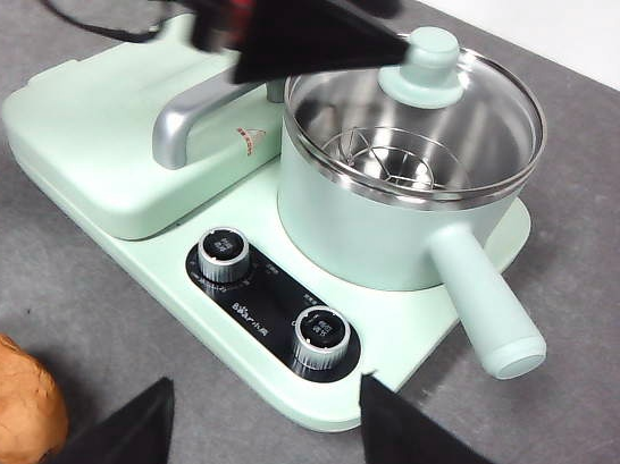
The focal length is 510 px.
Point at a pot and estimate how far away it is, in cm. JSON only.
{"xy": [409, 158], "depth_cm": 37.1}
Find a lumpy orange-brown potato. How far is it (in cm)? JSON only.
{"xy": [8, 396], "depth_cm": 29.4}
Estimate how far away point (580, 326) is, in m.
0.400
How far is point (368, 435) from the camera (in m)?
0.111
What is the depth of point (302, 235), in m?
0.345
